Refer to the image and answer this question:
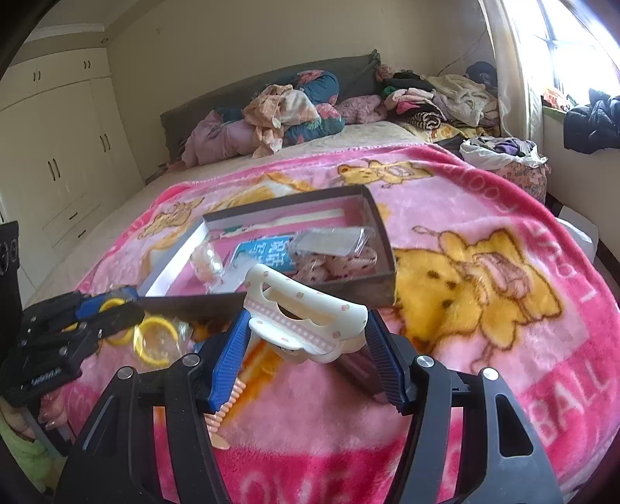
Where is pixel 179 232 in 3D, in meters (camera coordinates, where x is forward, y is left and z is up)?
(0.479, 0.288, 0.050)

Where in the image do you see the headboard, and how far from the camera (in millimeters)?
(357, 75), 1543 millimeters

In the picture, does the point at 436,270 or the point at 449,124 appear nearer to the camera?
the point at 436,270

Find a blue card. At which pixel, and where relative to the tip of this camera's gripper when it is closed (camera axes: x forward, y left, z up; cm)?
[267, 248], offset (19.9, 5.7, 4.5)

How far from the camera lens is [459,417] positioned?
0.365 feet

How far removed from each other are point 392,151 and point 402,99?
98.3 cm

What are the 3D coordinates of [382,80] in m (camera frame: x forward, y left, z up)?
(1.447, -0.593, 1.388)

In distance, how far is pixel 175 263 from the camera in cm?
32.9

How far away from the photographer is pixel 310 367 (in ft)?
0.599

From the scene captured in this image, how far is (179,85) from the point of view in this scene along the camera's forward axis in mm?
1764

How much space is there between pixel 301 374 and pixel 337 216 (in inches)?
9.98

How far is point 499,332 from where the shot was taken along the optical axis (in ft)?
0.495

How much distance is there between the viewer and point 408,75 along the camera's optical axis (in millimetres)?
1373

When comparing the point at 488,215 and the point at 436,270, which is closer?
the point at 436,270

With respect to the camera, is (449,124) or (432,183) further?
(449,124)

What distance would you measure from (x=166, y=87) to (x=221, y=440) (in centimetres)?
295.2

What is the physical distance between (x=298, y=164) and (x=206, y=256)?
0.524 metres

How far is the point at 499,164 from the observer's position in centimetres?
85.2

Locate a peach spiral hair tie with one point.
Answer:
(224,408)

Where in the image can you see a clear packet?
(329, 240)

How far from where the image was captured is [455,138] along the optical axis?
46.28 inches
